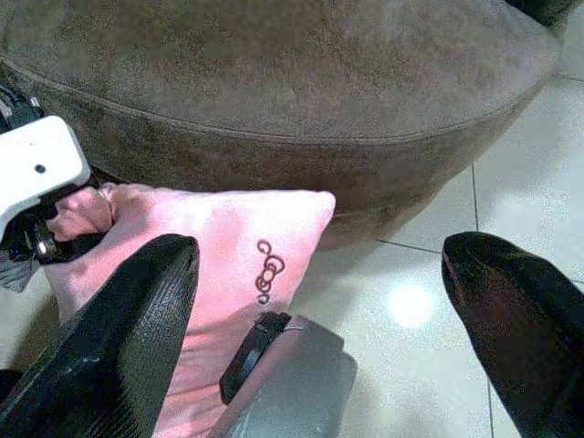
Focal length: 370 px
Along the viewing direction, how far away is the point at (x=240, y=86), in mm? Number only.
277
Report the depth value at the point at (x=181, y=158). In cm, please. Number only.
31
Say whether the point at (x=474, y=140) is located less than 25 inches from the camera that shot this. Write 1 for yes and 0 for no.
1
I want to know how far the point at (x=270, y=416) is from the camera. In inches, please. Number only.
7
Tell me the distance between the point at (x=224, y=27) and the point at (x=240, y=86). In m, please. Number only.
0.05
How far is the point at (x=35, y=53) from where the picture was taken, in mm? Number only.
289
